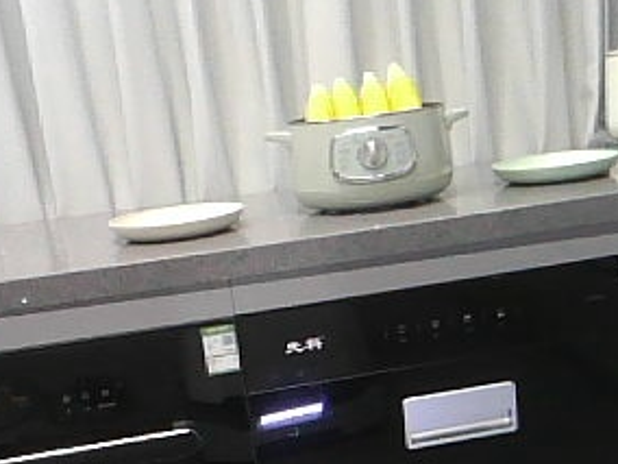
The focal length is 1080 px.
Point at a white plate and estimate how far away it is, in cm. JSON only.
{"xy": [558, 166], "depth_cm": 158.9}
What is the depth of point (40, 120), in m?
1.911
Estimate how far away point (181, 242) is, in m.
1.539
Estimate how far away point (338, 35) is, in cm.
195.1
